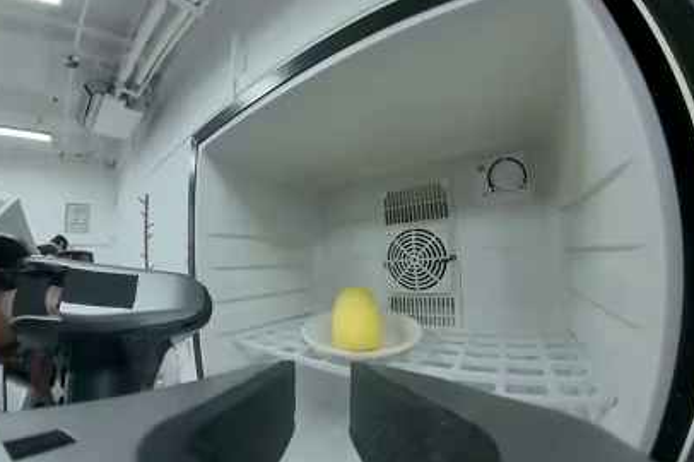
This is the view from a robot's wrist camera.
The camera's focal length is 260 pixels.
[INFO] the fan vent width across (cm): 8.2
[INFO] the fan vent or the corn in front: corn
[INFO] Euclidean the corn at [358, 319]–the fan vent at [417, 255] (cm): 15.5
